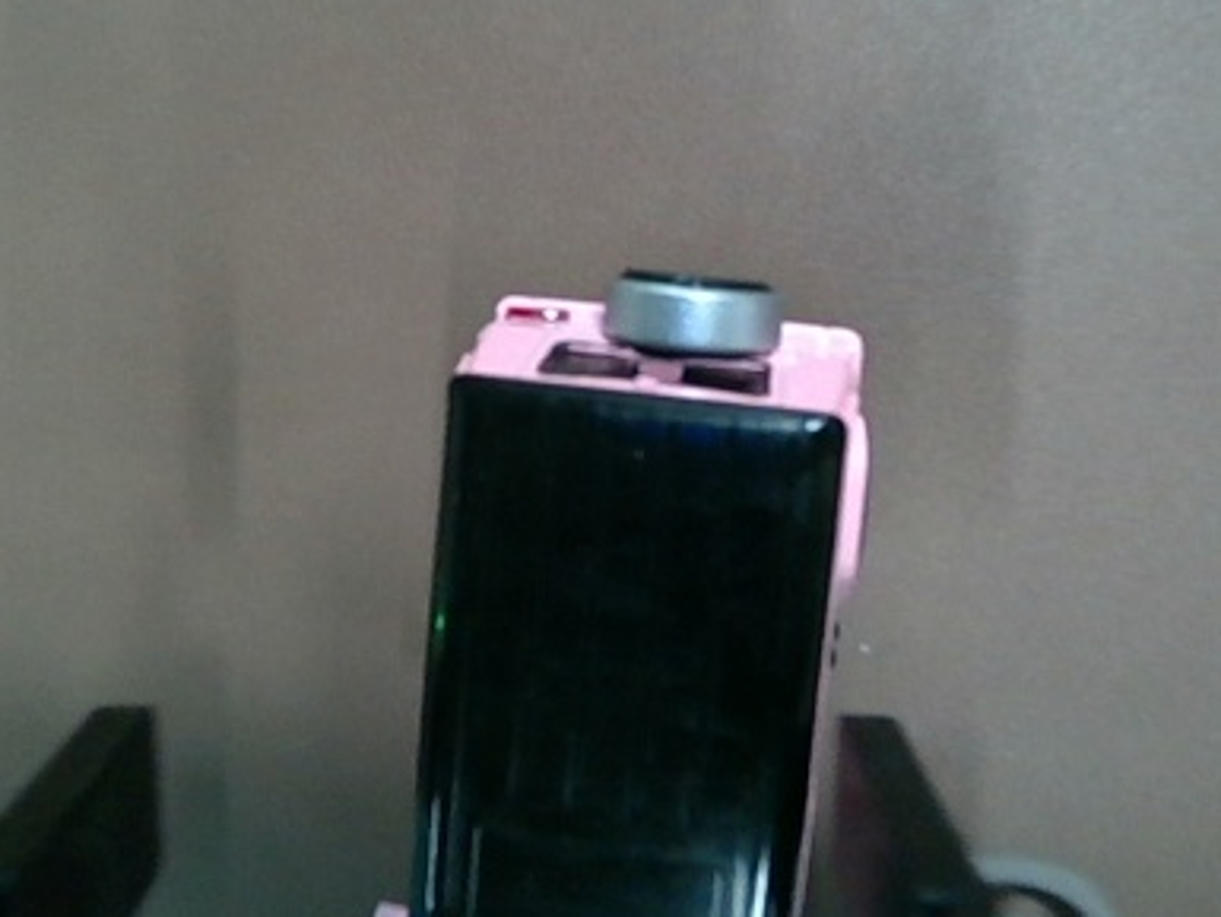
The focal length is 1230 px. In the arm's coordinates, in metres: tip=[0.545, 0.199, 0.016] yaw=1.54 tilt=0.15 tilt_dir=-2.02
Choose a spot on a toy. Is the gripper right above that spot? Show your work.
Toy: pixel (639, 709)
Spot straight below the gripper: (507, 746)
Offset right in the picture ≈ 0.021 m
Offset up in the picture ≈ 0.024 m
Picture right, in the arm's axes = (cos(yaw), sin(yaw)) = (cos(1.54), sin(1.54)) = (0.031, 1.000)
Picture up, in the arm's axes = (-sin(yaw), cos(yaw)) = (-1.000, 0.031)
Move = offset right × picture right + offset up × picture up = 0.021 × (0.031, 1.000) + 0.024 × (-1.000, 0.031) = (-0.023, 0.022) m
Target = tip + move = (0.545, 0.199) + (-0.023, 0.022) = (0.522, 0.221) m
Length of the move = √((-0.023)² + 0.022²) = 0.032 m
Lined up (within 0.02 m)? 0.032 ≥ 0.02, so no
